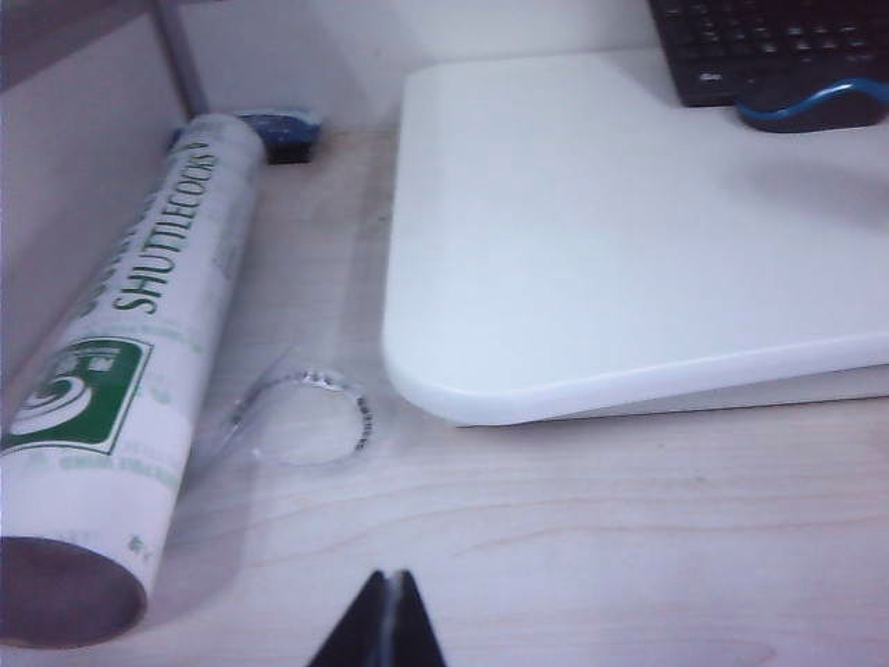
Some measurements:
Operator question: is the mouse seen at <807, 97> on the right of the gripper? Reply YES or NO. YES
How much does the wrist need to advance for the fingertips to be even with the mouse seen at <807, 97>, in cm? approx. 36.3 centimetres
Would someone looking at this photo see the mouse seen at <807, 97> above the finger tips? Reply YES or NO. YES
